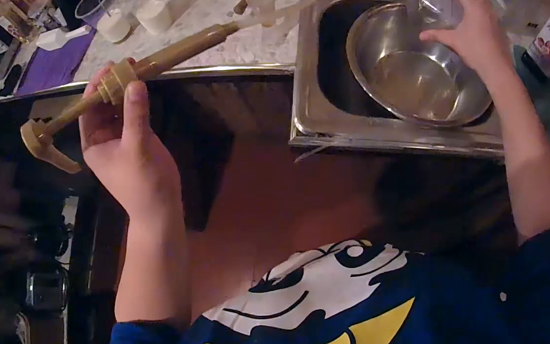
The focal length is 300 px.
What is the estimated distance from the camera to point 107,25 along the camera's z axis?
0.543 metres

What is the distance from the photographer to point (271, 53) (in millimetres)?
505

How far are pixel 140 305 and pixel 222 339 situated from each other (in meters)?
0.120

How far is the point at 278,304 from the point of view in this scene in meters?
0.262

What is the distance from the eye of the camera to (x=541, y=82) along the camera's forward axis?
1.258 ft

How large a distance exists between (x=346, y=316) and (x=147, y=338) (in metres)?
0.204

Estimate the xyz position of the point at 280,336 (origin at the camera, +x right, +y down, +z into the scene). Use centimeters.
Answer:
(0.5, 13.8, 23.0)

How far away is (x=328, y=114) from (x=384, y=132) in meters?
0.089

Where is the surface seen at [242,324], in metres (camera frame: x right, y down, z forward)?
(-0.028, 0.135, 0.244)

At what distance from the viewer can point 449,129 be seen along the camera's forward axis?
41.6 cm

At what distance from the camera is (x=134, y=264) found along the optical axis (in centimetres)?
26.9

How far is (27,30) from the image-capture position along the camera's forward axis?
0.681 meters

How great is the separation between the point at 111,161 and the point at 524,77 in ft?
2.096

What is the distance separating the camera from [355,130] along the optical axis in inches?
17.03

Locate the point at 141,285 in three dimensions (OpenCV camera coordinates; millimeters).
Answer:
(-139, 117, 278)

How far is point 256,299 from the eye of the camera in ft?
0.891
